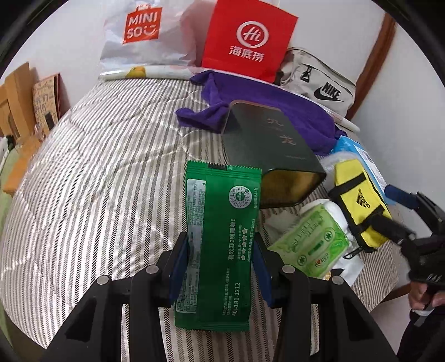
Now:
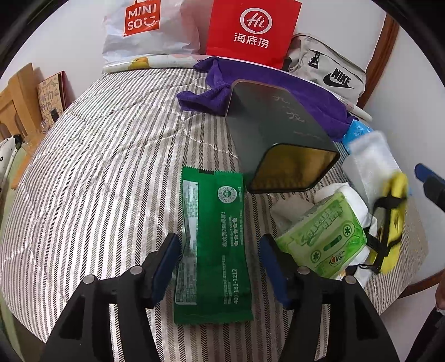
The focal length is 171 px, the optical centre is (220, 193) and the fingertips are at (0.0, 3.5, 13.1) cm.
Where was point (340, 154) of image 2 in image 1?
[326, 174]
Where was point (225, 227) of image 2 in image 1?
[233, 237]
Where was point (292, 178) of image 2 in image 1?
[282, 195]
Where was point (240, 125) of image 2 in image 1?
[236, 144]
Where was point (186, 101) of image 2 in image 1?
[184, 117]
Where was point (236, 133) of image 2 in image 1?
[232, 152]
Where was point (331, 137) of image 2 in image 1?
[319, 152]
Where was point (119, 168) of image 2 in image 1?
[123, 183]
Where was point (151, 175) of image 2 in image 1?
[154, 191]
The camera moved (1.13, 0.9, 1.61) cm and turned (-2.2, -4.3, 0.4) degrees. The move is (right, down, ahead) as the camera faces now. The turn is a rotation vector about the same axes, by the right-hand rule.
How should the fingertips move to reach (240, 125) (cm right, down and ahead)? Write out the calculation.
In image 1: (236, 144)
Lens distortion: too large to triangulate
Depth by eye ≈ 15.9 cm
Right of the camera ≈ 2.0 cm
Down from the camera ≈ -6.7 cm
Offset = (right, down, depth) - fingertips = (2.0, -6.7, 15.9) - (0.0, 3.5, 13.1) = (2.0, -10.2, 2.8) cm
Is that point where the fingertips would close? no
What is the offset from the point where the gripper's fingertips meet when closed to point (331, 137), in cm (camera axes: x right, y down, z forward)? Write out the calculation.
In image 1: (319, 152)
Lens distortion: too large to triangulate
Depth by eye ≈ 24.5 cm
Right of the camera ≈ 19.7 cm
Down from the camera ≈ -10.0 cm
Offset = (right, down, depth) - fingertips = (19.7, -10.0, 24.5) - (0.0, 3.5, 13.1) = (19.7, -13.5, 11.4) cm
Is that point where the fingertips would close? no
